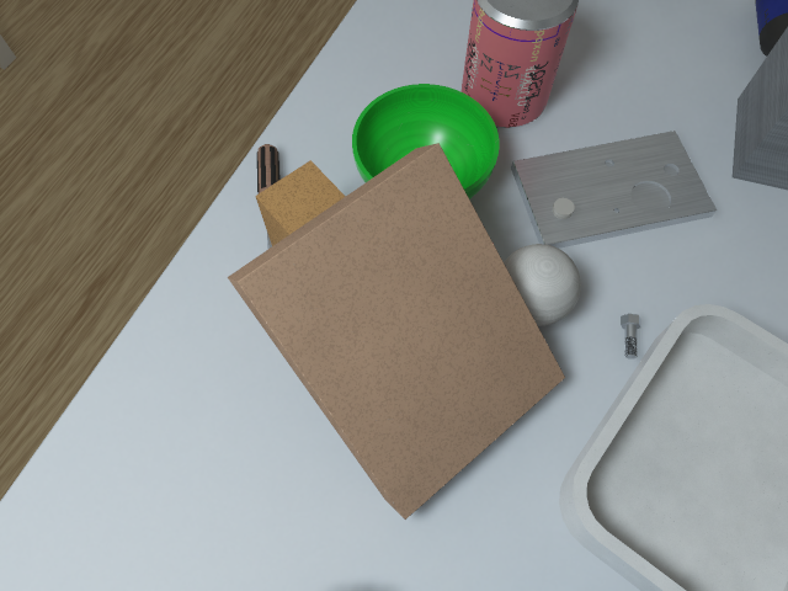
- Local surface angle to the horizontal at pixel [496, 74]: 90°
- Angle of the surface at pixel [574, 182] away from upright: 90°
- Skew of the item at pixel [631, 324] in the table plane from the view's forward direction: 8°
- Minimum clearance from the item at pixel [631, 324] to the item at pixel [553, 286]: 3.9 cm
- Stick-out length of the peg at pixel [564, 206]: 0.6 cm
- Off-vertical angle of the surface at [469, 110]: 9°
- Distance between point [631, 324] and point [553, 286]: 7.8 cm
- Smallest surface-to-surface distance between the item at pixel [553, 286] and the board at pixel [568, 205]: 2.0 cm
